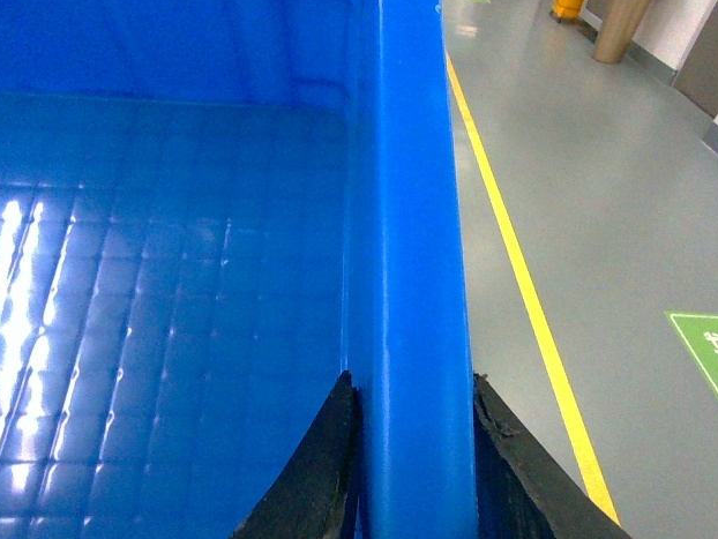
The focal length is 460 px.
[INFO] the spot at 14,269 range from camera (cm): 24
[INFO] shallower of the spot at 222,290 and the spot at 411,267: spot at 411,267
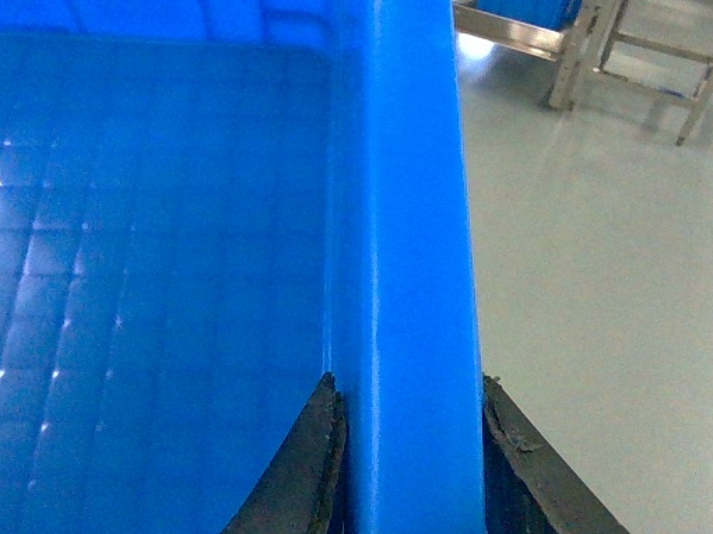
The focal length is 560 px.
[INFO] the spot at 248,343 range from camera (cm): 22
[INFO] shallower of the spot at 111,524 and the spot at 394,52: spot at 394,52
